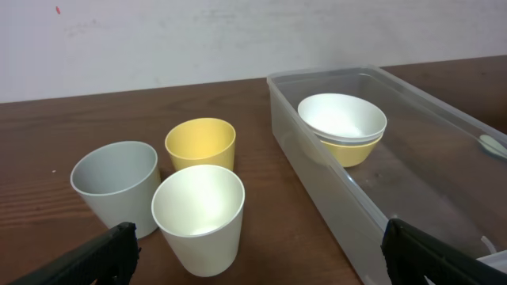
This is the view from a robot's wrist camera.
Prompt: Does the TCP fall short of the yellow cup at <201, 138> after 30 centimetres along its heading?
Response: no

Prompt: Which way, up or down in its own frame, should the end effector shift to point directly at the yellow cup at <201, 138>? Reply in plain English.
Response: In the gripper's own frame, the vertical direction toward the yellow cup at <201, 138> is down.

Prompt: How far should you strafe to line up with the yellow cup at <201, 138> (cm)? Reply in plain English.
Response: The left/right gap between the gripper fingers and the yellow cup at <201, 138> measures 6.6 centimetres to the left.

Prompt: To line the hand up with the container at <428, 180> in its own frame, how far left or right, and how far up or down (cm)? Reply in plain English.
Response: In the tool frame, pointing the fingers straight at the container at <428, 180> calls for a shift of 23.1 centimetres to the right and 12.2 centimetres down.

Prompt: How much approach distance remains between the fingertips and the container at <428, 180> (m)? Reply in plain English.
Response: For the fingertips to be even with the container at <428, 180>, the arm must advance 0.212 metres.

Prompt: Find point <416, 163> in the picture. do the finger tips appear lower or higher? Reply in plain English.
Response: In the picture, the finger tips appear lower than point <416, 163>.

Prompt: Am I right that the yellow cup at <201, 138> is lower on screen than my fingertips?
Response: No.

